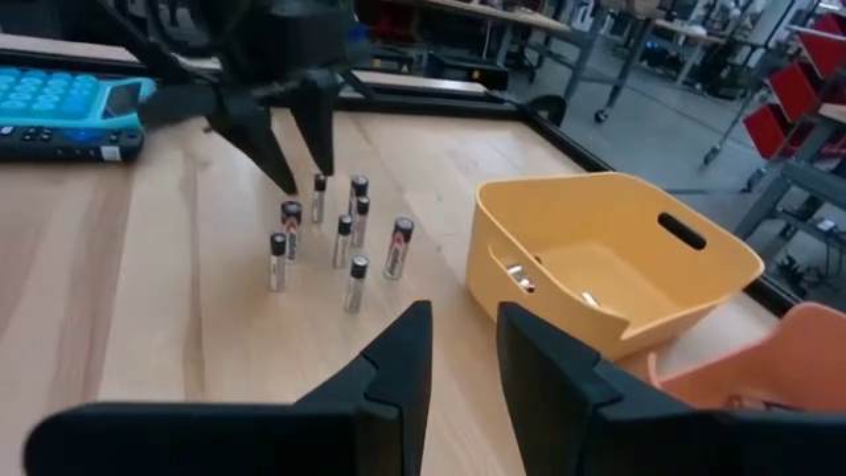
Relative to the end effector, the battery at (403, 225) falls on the left.
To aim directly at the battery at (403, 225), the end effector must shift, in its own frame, down.
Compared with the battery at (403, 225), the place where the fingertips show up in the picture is lower.
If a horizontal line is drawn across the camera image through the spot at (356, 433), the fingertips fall above it.
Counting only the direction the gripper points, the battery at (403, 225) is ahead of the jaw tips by 19.5 cm.
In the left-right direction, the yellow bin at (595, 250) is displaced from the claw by 15.5 cm to the right.
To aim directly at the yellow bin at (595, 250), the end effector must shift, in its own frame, down.
